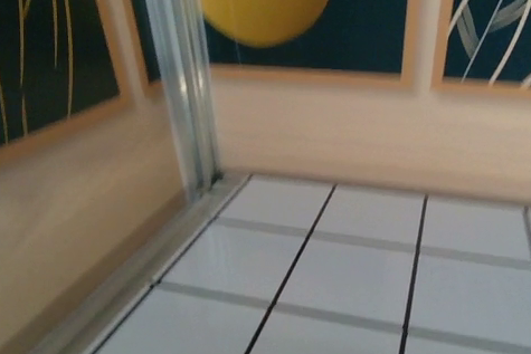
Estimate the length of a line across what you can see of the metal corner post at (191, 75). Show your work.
True span ≈ 5.3 cm
Edges: (162, 81), (209, 72)
Span in the image = √((209 - 162)² + (81 - 72)²) = 48 px
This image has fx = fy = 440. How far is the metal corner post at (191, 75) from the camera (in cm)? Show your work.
Depth = focal length × true span / span in the image = 440 × 5.3 / 48 = 48.6 cm
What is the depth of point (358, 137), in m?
0.494
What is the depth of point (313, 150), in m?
0.514
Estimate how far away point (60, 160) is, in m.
0.360
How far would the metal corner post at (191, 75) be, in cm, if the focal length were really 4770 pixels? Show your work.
Depth = focal length × true span / span in the image = 4770 × 5.3 / 48 = 526.7 cm
